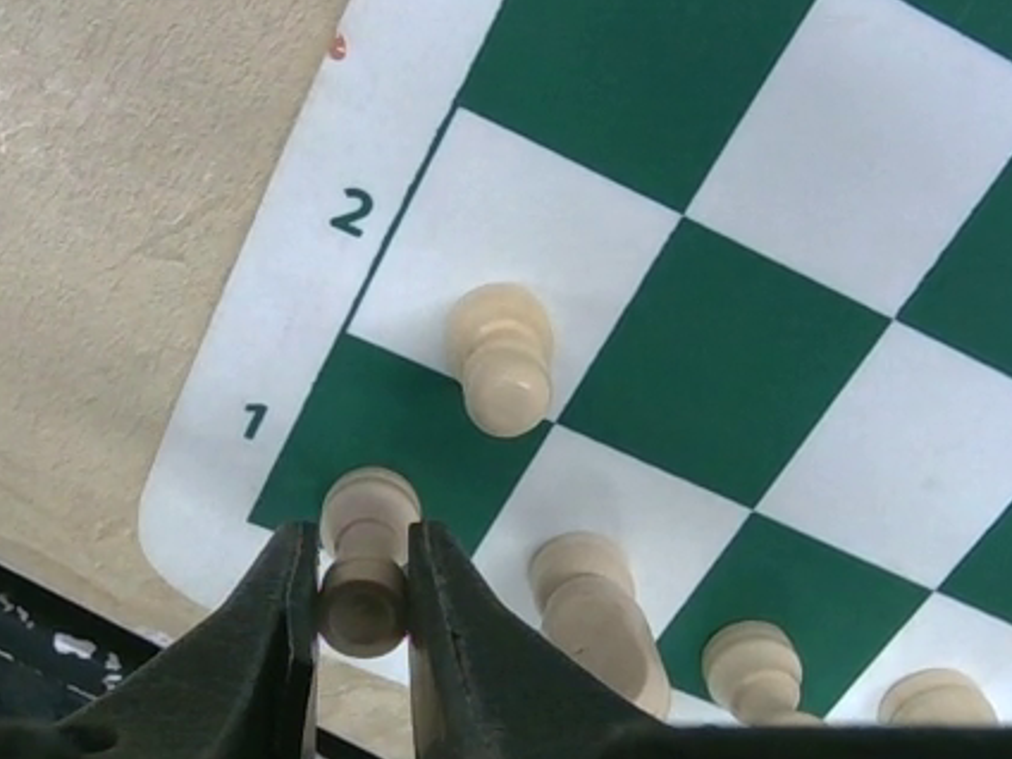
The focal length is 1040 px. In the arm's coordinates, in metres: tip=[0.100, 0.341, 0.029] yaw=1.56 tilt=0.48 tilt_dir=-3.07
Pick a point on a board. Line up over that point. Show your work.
Board: pixel (886, 120)
Spot straight below the gripper: (364, 542)
Error right in the image ≈ 0.071 m
Error up in the image ≈ 0.057 m
Image right, in the arm's axes = (cos(yaw), sin(yaw)) = (cos(1.56), sin(1.56)) = (0.011, 1.000)
Image up, in the arm's axes = (-sin(yaw), cos(yaw)) = (-1.000, 0.011)
Move = error right × image right + error up × image up = 0.071 × (0.011, 1.000) + 0.057 × (-1.000, 0.011) = (-0.056, 0.072) m
New position = tip + move = (0.100, 0.341) + (-0.056, 0.072) = (0.044, 0.413) m
Distance to move = √((-0.056)² + 0.072²) = 0.091 m
Lined up to begin with (within 0.02 m)? 0.091 ≥ 0.02, so no
